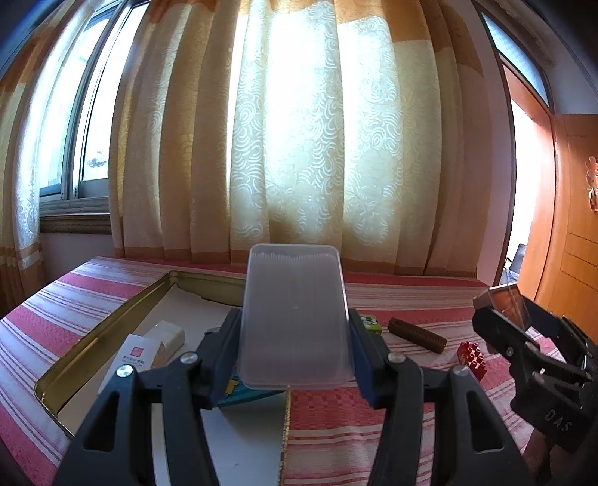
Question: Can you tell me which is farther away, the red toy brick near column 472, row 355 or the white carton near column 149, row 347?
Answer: The farther one is the red toy brick.

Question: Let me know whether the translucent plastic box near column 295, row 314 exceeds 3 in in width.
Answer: no

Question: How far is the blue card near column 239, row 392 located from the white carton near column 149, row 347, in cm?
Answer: Estimated: 9.2 cm.

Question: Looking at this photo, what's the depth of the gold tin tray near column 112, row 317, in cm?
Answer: 18.3 cm or so.

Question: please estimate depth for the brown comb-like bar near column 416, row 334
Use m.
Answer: Depth: 0.278 m.

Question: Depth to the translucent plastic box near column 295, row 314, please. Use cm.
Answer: It's 10.6 cm away.

